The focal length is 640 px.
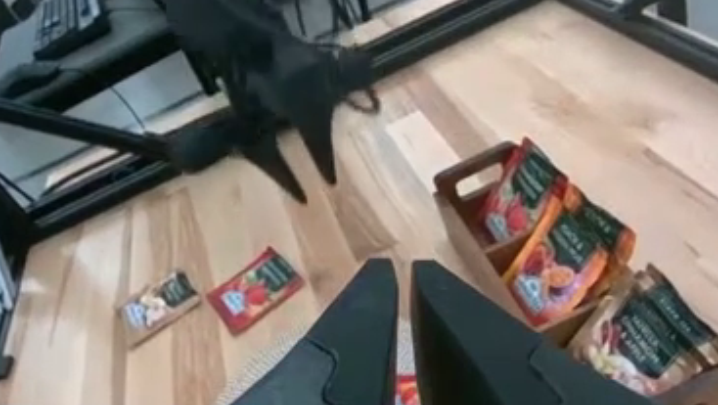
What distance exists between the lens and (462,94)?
695mm

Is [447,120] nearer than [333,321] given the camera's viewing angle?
No

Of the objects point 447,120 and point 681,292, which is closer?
point 681,292

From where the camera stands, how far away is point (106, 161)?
0.846 m

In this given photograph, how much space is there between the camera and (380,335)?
0.251 ft

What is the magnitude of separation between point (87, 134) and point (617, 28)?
0.603m

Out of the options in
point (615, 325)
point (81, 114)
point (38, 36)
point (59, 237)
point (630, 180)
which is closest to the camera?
point (615, 325)

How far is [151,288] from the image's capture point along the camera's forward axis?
620mm

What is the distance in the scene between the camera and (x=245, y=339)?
53.0 centimetres

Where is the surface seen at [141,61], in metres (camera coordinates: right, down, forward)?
(-0.370, -0.240, 1.056)

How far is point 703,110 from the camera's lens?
1.784 ft

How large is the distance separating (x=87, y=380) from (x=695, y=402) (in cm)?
47.3

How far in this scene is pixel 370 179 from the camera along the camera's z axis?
63.7 centimetres

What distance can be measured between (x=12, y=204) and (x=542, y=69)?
633 mm

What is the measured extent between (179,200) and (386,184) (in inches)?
10.26

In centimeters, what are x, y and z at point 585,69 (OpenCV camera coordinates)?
(23.1, -13.6, 64.8)

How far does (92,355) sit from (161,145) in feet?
0.905

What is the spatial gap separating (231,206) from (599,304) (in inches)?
16.65

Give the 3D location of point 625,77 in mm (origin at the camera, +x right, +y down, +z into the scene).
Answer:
(258, -122, 617)

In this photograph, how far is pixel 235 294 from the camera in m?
0.573

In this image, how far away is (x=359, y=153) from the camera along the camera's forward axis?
0.677 metres

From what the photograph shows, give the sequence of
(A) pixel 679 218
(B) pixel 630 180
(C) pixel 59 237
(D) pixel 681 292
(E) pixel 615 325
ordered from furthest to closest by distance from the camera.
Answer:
(C) pixel 59 237
(B) pixel 630 180
(A) pixel 679 218
(D) pixel 681 292
(E) pixel 615 325

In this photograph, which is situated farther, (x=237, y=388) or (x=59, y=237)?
(x=59, y=237)
